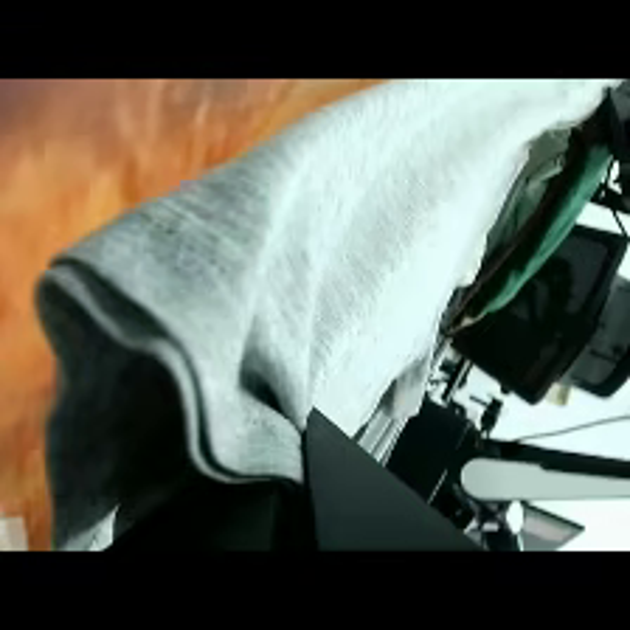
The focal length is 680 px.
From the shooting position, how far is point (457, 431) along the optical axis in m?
0.84

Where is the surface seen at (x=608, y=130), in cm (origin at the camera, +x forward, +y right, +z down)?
(80.4, 37.5, -23.3)

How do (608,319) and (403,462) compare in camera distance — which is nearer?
(403,462)

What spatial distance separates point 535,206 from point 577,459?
1.095 feet

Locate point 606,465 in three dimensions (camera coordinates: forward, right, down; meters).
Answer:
(0.847, 0.392, 0.176)

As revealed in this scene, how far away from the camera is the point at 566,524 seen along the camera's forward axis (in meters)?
1.63

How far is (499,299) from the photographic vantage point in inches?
39.24

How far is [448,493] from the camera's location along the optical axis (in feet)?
2.79

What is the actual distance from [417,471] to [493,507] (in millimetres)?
105

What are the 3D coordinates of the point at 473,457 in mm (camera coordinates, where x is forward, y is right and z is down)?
(831, 221, 162)

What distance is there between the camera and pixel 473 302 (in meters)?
1.00

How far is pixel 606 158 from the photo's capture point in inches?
32.50

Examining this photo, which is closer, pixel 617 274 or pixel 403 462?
pixel 403 462

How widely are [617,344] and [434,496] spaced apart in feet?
3.73

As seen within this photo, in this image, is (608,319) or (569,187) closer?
(569,187)

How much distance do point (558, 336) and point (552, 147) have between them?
0.99m

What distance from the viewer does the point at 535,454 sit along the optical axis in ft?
2.78

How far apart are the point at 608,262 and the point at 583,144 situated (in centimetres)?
95.5

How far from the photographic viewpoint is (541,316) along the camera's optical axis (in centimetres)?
174.3

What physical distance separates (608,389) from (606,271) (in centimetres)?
31.9

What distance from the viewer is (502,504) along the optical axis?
2.798 ft
